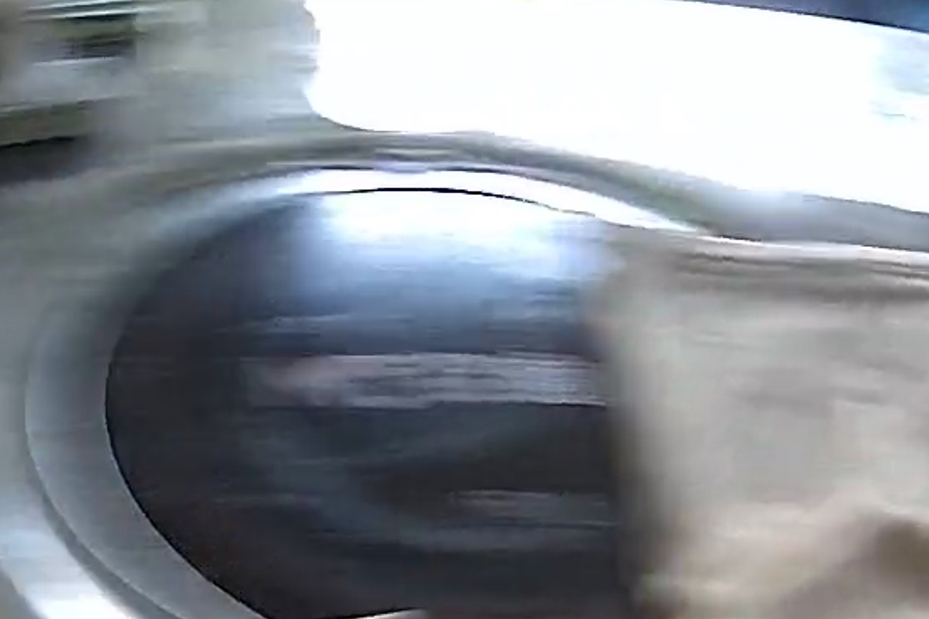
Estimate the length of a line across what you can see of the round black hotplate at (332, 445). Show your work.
Actual size ≈ 13.8 cm
Edges: (115, 464), (611, 422)
Apparent size = √((611 - 115)² + (464 - 422)²) = 498 px
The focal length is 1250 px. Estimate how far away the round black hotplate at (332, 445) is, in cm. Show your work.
Depth = focal length · actual size / apparent size = 1250 · 13.8 / 498 = 34.6 cm
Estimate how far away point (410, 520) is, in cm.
31.2
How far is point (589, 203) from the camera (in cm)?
46.0
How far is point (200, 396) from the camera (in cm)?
33.7
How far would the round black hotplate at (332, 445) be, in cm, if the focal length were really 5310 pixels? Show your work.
Depth = focal length · actual size / apparent size = 5310 · 13.8 / 498 = 147.1 cm
